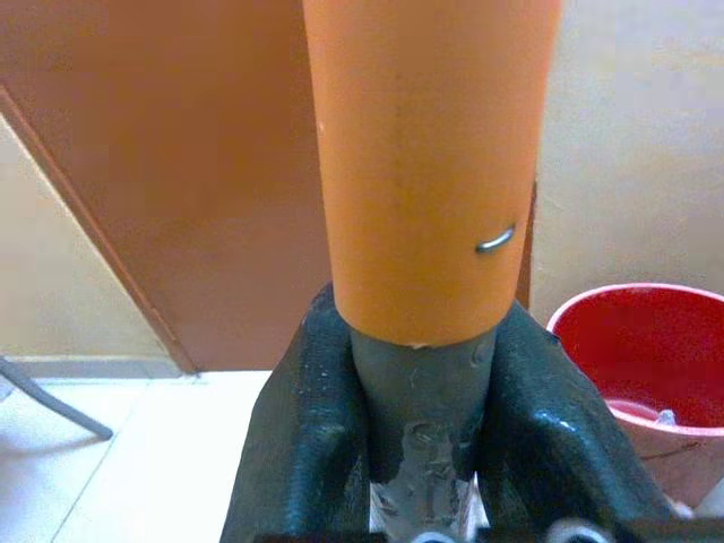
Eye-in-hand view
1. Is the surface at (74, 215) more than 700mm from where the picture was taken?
Yes
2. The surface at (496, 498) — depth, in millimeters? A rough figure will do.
Approx. 69mm
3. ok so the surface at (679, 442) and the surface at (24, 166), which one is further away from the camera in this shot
The surface at (24, 166)
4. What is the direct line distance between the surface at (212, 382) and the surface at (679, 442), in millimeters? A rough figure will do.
Approx. 947mm
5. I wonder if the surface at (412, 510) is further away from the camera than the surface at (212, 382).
No
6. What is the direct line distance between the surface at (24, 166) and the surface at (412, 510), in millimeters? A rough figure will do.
Approx. 1019mm
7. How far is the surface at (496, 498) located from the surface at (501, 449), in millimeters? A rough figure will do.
Approx. 10mm
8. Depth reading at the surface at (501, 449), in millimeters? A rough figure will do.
Approx. 65mm
